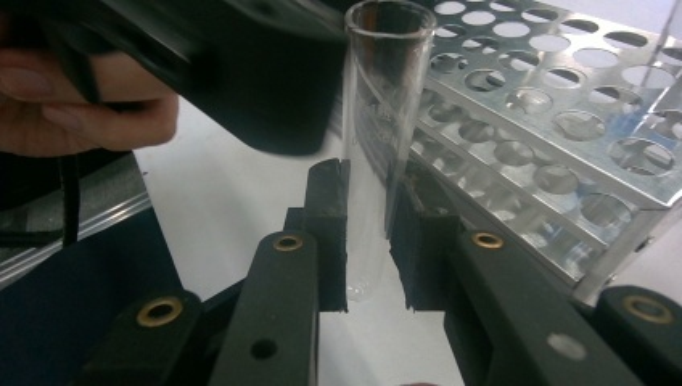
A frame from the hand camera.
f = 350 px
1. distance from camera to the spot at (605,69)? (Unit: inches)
6.1 inches
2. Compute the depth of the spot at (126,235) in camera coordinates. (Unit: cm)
29.0 centimetres
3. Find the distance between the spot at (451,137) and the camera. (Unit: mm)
186 millimetres
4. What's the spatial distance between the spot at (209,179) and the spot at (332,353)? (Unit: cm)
15.6 centimetres
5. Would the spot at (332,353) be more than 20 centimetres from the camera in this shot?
No
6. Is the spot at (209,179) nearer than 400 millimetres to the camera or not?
Yes
